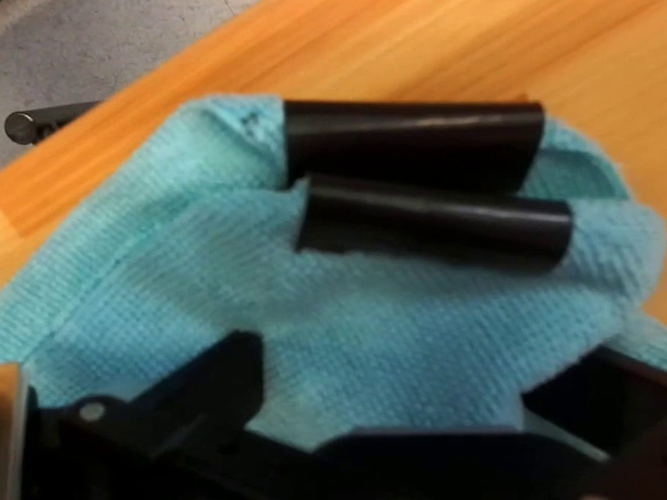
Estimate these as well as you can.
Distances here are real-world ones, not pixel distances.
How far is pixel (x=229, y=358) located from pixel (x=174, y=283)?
Estimated: 1.0 inches.
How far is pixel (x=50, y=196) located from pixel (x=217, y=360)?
Estimated: 2.7 inches.
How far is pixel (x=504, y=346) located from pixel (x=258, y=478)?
Estimated: 2.9 inches.
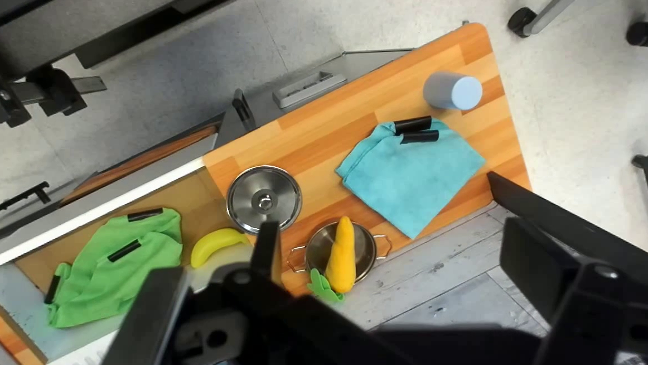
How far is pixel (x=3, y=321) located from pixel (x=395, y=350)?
Estimated: 25.6 inches.
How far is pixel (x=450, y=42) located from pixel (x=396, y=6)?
Estimated: 24.4 inches.
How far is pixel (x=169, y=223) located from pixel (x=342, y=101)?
Estimated: 12.5 inches.
